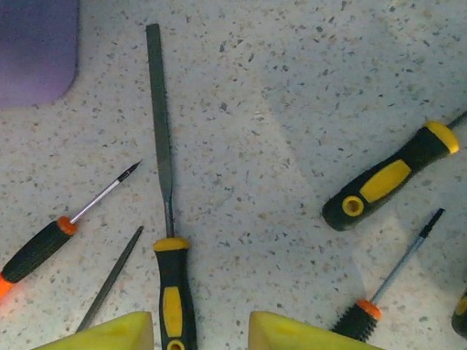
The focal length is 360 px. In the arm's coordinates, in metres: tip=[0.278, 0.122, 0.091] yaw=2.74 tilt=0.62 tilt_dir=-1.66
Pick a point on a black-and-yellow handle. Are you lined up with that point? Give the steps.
Black-and-yellow handle: at (175, 303)
Spot straight below the gripper: (237, 290)
Gap right in the image ≈ -0.026 m
Gap up in the image ≈ -0.005 m
Image right, in the arm's axes = (cos(yaw), sin(yaw)) = (cos(2.74), sin(2.74)) = (-0.920, 0.391)
Image up, in the arm's axes = (-sin(yaw), cos(yaw)) = (-0.391, -0.920)
Move = gap right × image right + gap up × image up = -0.026 × (-0.920, 0.391) + (-0.005) × (-0.391, -0.920) = (0.026, -0.006) m
Goal = tip + move = (0.278, 0.122) + (0.026, -0.006) = (0.304, 0.116) m
Length of the move = √(0.026² + (-0.006)²) = 0.027 m
Lined up (within 0.02 m)? 0.027 ≥ 0.02, so no
